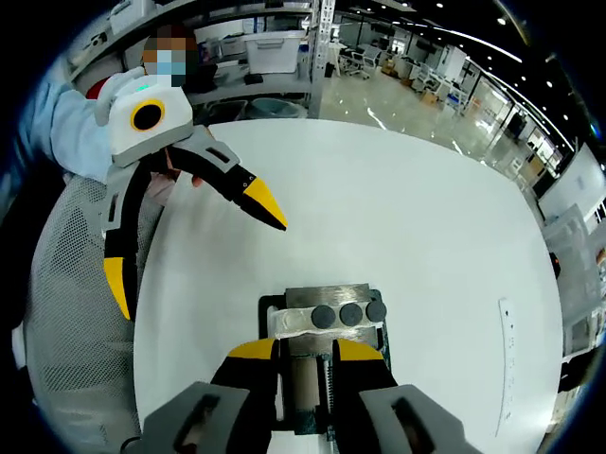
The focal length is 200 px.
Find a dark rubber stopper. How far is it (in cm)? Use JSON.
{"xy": [375, 309], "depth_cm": 15.0}
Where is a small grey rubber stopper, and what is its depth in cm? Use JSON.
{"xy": [323, 316], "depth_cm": 14.4}
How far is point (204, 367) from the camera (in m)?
0.16
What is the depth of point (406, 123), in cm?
216.0
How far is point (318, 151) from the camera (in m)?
0.34
